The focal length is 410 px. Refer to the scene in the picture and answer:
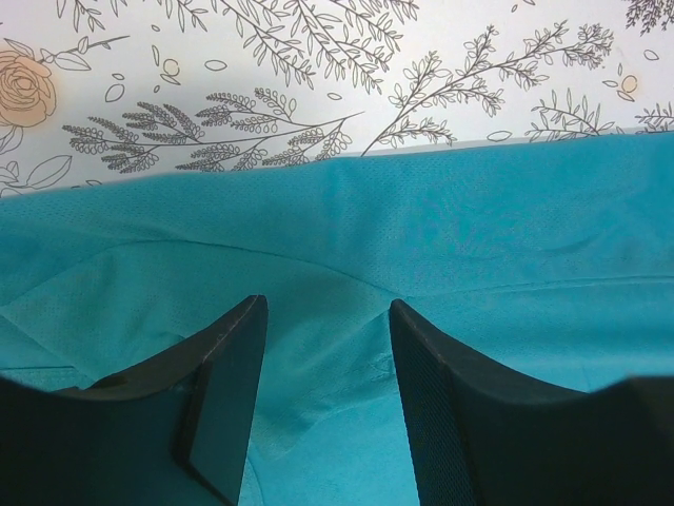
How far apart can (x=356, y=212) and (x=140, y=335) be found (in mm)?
107

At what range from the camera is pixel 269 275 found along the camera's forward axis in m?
0.182

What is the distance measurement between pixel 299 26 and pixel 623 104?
5.86 inches

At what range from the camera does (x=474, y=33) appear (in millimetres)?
167

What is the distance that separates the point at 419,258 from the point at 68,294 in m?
0.150

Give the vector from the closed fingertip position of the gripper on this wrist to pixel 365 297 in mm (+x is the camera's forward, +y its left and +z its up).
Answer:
(38, -18, 0)

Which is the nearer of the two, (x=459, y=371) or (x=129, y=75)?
(x=459, y=371)

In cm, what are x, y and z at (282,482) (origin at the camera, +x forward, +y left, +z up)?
(22.0, 2.5, -12.1)

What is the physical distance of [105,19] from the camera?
147 millimetres

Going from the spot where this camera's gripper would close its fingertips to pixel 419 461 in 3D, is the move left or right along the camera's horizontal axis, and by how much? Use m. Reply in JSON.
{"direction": "right", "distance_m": 0.023}

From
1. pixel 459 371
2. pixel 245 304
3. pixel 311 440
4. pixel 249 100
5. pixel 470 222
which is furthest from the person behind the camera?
pixel 311 440

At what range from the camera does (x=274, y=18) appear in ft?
0.507

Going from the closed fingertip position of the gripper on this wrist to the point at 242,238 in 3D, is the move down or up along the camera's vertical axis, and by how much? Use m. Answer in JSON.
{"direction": "up", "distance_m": 0.026}

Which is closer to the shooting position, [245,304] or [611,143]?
[245,304]

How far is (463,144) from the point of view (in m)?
0.180

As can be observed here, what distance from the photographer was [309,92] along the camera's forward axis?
0.164 m

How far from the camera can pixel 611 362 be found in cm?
21.9

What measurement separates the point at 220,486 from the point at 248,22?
0.152 meters

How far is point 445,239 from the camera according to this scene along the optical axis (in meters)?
0.186

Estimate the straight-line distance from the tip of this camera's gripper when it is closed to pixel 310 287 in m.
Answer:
0.037

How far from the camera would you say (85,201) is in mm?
161

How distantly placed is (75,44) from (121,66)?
17mm

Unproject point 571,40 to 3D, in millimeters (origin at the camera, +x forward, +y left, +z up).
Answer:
(173, -103, 92)

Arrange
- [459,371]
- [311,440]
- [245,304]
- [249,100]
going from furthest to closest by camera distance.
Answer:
1. [311,440]
2. [249,100]
3. [245,304]
4. [459,371]

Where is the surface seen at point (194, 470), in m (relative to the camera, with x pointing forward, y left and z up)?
(0.075, 0.025, -0.039)

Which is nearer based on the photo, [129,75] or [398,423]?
[129,75]
